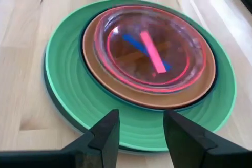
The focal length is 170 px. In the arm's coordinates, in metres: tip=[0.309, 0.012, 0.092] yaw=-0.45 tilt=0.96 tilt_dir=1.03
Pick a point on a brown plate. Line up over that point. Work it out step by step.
Brown plate: at (114, 84)
Where the gripper would land: (127, 147)
Error right in the image: about -0.015 m
Error up in the image: about 0.070 m
Image right, in the arm's axes = (cos(yaw), sin(yaw)) = (cos(-0.45), sin(-0.45)) = (0.900, -0.435)
Image up, in the arm's axes = (-sin(yaw), cos(yaw)) = (0.435, 0.900)
Move = error right * image right + error up * image up = -0.015 * (0.900, -0.435) + 0.070 * (0.435, 0.900) = (0.017, 0.070) m
New position = tip + move = (0.309, 0.012) + (0.017, 0.070) = (0.326, 0.082) m
Length of the move = sqrt(0.017^2 + 0.070^2) = 0.072 m
Lined up already (within 0.02 m)? 0.072 >= 0.02, so no
